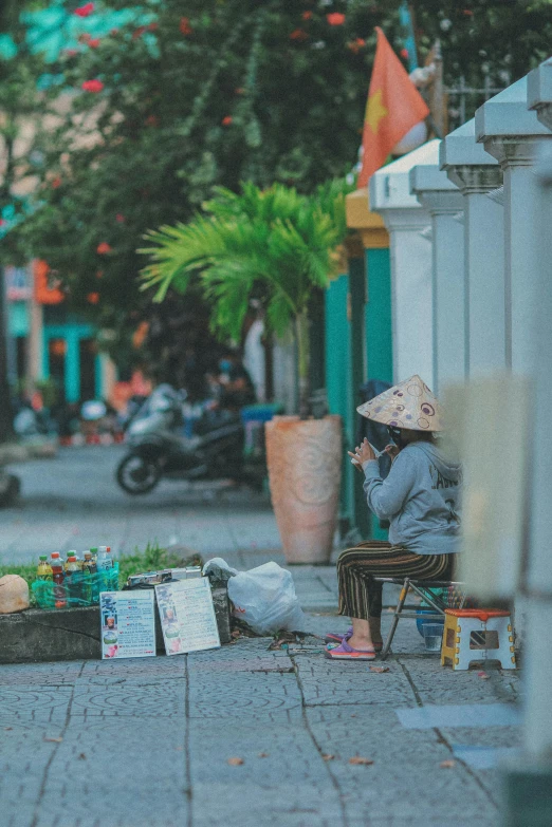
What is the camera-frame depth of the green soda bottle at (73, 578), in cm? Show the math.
Opposite edges: (73, 551), (74, 606)
Physical size parallel to the image plane ≈ 30.3 cm
Apparent size = √((74 − 73)² + (606 − 551)²) = 55 px
Focal length ≈ 2740 px
Depth = focal length × physical size ÷ apparent size = 2740 × 30.3 ÷ 55 = 1509.5 cm
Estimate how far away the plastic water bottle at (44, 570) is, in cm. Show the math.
Opposite edges: (44, 555), (44, 580)
Physical size parallel to the image plane ≈ 14.0 cm
Apparent size = 580 − 555 = 25 px
Depth = focal length × physical size ÷ apparent size = 2740 × 14.0 ÷ 25 = 1534.4 cm
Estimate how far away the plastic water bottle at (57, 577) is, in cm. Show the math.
Opposite edges: (55, 551), (61, 608)
Physical size parallel to the image plane ≈ 31.1 cm
Apparent size = √((61 − 55)² + (608 − 551)²) = 57 px
Depth = focal length × physical size ÷ apparent size = 2740 × 31.1 ÷ 57 = 1495.0 cm
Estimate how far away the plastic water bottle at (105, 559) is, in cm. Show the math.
Opposite edges: (104, 546), (104, 570)
Physical size parallel to the image plane ≈ 13.2 cm
Apparent size = 570 − 546 = 24 px
Depth = focal length × physical size ÷ apparent size = 2740 × 13.2 ÷ 24 = 1507.0 cm
